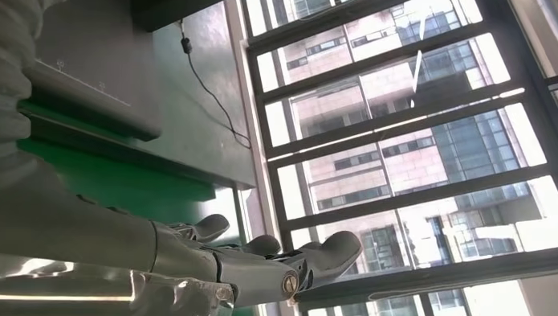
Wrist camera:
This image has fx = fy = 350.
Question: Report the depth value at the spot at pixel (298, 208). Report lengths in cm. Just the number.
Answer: 314.0

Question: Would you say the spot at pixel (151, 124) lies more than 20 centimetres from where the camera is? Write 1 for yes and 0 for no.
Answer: 1

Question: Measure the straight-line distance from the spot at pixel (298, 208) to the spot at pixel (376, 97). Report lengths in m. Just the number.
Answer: 1.200

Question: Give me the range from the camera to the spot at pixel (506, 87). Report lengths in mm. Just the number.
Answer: 2640

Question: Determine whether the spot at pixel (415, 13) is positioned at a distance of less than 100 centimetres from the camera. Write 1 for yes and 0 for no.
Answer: 0

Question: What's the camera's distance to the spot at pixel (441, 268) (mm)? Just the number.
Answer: 2532

